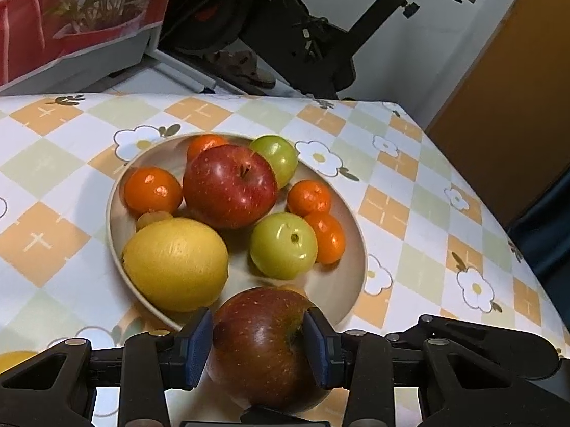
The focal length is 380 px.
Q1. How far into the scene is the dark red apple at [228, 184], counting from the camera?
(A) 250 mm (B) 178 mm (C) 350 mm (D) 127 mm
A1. A

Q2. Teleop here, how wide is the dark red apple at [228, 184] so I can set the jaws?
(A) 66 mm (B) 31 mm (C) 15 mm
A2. A

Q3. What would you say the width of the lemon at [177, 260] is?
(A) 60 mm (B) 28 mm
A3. A

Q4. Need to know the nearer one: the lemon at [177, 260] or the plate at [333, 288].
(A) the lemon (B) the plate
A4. A

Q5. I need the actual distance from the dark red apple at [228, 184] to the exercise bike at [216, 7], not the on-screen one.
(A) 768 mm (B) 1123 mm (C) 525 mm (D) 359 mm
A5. B

